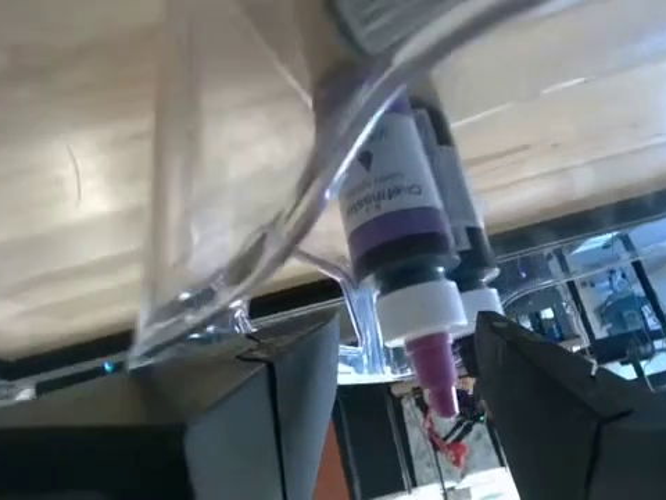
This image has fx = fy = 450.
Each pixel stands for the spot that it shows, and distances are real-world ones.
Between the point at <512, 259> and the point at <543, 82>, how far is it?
207 millimetres
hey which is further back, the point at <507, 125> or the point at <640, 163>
The point at <640, 163>
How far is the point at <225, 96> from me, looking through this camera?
170 millimetres
